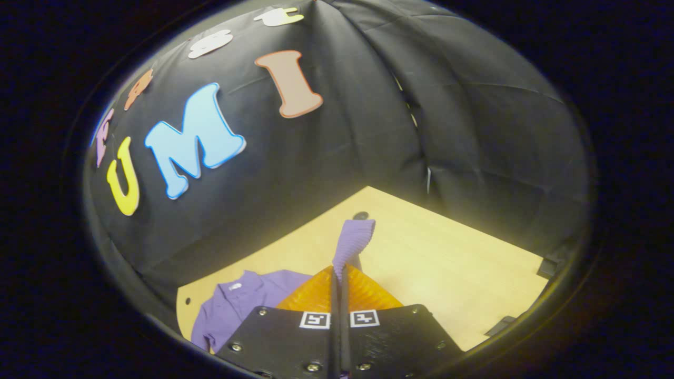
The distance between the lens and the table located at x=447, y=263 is 27 centimetres.
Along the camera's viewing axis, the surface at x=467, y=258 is 25 centimetres out.
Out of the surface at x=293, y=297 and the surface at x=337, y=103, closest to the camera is the surface at x=293, y=297.
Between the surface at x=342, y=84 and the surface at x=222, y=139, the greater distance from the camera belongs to the surface at x=342, y=84.
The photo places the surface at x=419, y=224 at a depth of 39 centimetres.
